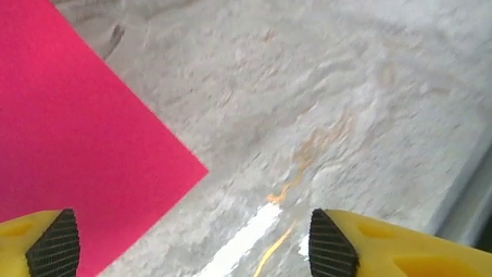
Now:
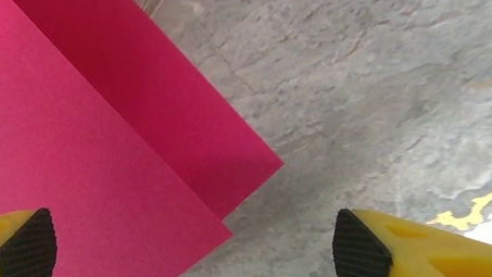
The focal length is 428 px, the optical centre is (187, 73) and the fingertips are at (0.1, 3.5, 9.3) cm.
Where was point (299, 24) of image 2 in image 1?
[198, 83]
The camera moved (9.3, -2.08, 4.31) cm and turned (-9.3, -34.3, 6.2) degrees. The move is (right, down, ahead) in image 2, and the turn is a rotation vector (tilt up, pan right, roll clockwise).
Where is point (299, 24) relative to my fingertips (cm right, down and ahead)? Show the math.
In image 1: (198, 83)
Lens distortion: small
Without the rotation = (198, 83) rotated by (9.3, 34.3, -6.2) degrees = (494, -13)
Parallax in x = 494 - 299 = 195 px
Pixels from centre = 494 - 187 = 307 px
Depth = (focal length · move right - pixels from centre · move ahead) / parallax = (428 · 9.3 - 307 · 4.31) / 195 = (3980.4 - 1323.17) / 195 = 2657.23 / 195 = 13.6 cm
Right of the camera = (x - centre x) · depth / focal length = (299 - 187) · 13.6 / 428 = 3.6 cm
Down from the camera = (y - centre y) · depth / focal length = (24 - 73) · 13.6 / 428 = -1.6 cm
Offset = (right, down, depth) - fingertips = (3.6, -1.6, 13.6) - (0.1, 3.5, 9.3) = (3.5, -5.1, 4.3) cm
Would the fingertips close on that exact spot? no
